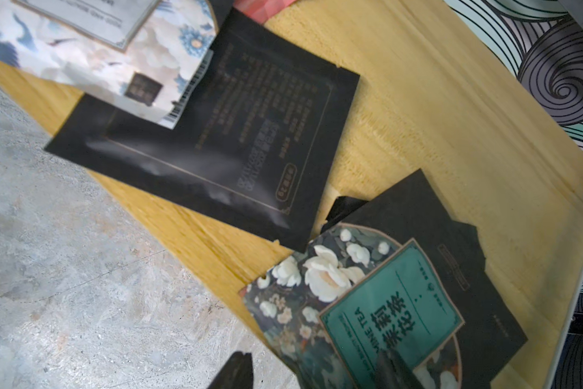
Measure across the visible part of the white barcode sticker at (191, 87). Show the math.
Physical span ≈ 3.3 cm
Edge pixels: (165, 126), (211, 58)
Apparent span = √((211 − 165)² + (126 − 58)²) = 82 px
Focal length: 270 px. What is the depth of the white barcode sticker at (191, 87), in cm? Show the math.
Depth = focal length × physical span / apparent span = 270 × 3.3 / 82 = 10.9 cm
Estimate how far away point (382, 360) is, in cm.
8.7
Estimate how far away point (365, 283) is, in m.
0.11
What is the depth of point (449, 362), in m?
0.11
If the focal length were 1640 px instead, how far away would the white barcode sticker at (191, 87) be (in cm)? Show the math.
Depth = focal length × physical span / apparent span = 1640 × 3.3 / 82 = 66.0 cm
